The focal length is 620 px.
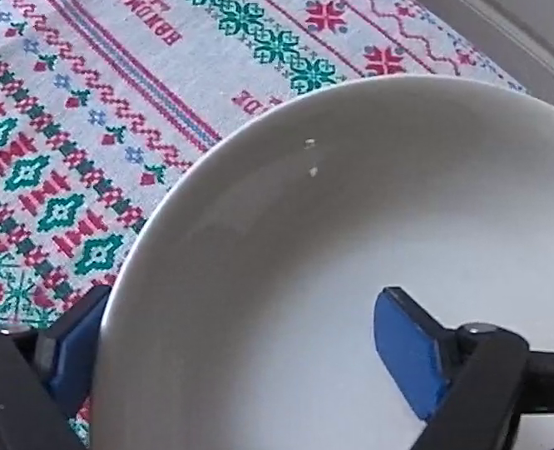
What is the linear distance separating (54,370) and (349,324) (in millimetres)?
81

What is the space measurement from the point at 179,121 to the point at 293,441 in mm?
104

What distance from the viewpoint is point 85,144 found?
0.186 metres

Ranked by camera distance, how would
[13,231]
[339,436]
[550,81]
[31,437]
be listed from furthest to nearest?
[550,81], [13,231], [339,436], [31,437]

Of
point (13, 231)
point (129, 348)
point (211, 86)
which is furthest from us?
point (211, 86)

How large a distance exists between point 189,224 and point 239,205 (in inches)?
0.58

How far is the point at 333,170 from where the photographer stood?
0.162 meters

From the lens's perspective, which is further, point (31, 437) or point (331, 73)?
point (331, 73)

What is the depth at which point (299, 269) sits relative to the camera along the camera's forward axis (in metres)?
0.160

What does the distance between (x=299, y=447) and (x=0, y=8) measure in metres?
0.179

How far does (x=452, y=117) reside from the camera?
16.5cm

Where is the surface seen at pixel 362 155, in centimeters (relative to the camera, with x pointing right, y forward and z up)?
(2.3, 16.4, 1.8)

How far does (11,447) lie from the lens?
0.068 metres

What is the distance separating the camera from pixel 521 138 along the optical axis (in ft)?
0.549

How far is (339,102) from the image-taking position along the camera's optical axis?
15.8cm

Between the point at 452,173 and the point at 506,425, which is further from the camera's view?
the point at 452,173

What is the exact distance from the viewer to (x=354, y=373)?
157mm

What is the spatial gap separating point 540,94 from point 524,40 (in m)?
0.085

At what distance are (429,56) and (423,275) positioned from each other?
92mm

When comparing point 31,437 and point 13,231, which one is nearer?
point 31,437

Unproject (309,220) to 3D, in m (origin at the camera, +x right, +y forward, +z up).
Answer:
(0.008, 0.162, 0.001)

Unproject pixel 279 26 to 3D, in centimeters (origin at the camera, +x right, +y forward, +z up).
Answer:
(0.1, 21.4, 7.1)

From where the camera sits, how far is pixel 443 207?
172 mm
